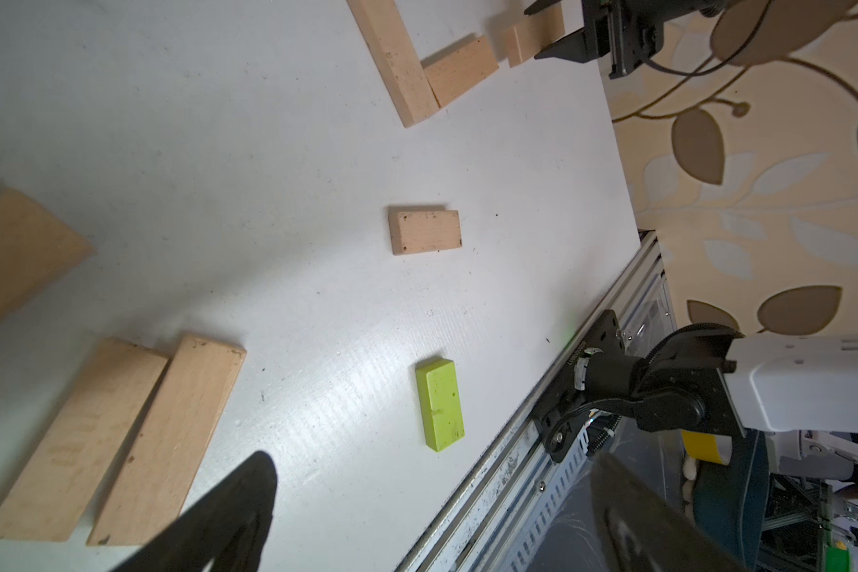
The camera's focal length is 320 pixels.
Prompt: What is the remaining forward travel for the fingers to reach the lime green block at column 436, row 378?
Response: 126 millimeters

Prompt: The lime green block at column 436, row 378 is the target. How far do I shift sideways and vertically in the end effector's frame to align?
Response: 3 millimeters to the right; 81 millimeters down

